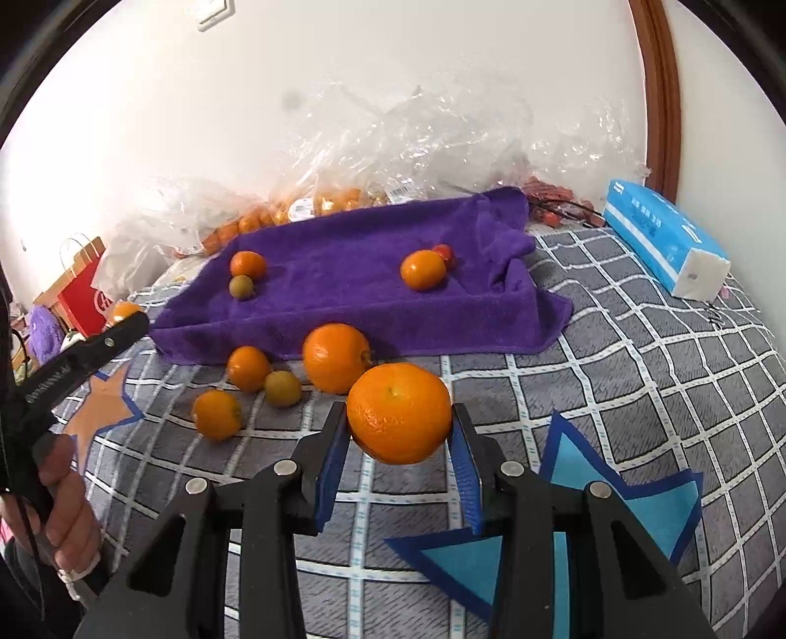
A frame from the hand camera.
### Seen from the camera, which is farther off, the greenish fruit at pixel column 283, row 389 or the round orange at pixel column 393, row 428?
The greenish fruit

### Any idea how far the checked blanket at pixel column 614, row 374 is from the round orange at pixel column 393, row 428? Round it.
15 centimeters

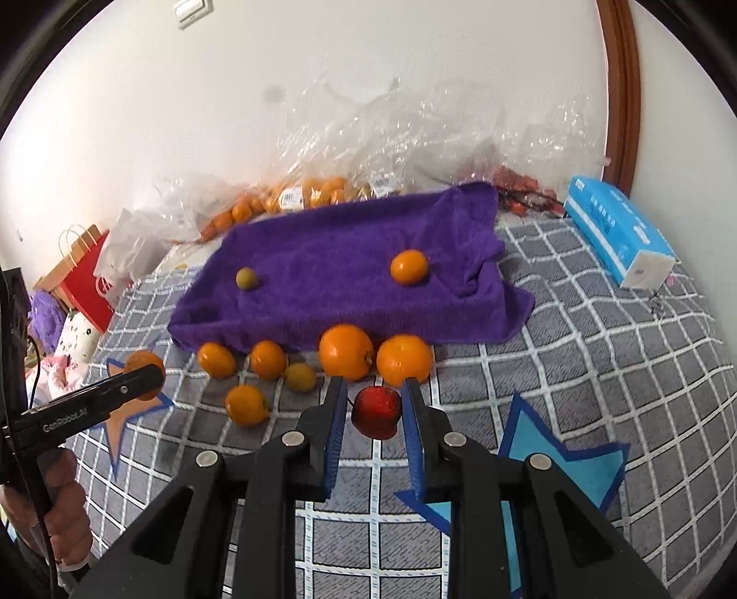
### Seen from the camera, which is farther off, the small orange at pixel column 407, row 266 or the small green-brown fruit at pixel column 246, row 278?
The small green-brown fruit

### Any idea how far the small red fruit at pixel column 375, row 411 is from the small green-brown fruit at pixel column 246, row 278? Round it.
26 centimeters

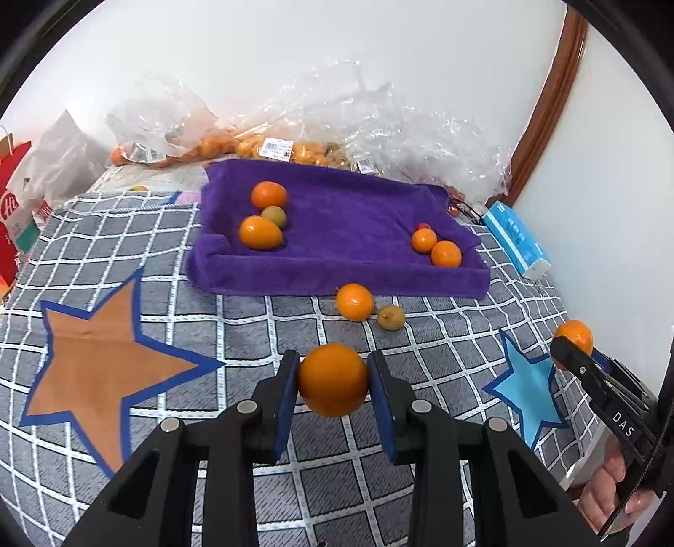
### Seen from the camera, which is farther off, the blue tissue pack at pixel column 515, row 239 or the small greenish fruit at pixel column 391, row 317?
The blue tissue pack

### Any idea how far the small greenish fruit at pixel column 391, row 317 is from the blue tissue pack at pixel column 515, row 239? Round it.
36 centimeters

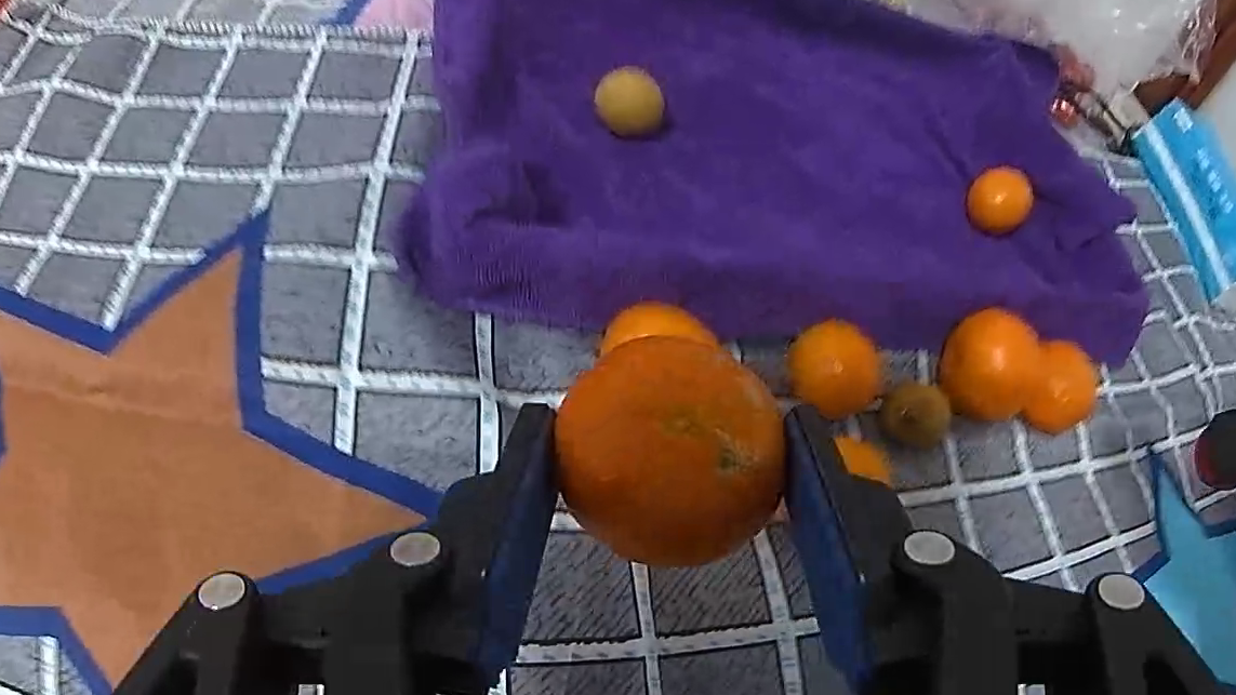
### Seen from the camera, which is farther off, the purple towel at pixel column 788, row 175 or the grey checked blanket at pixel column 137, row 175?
The purple towel

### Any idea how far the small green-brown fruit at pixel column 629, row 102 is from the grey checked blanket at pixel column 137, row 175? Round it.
20 centimeters

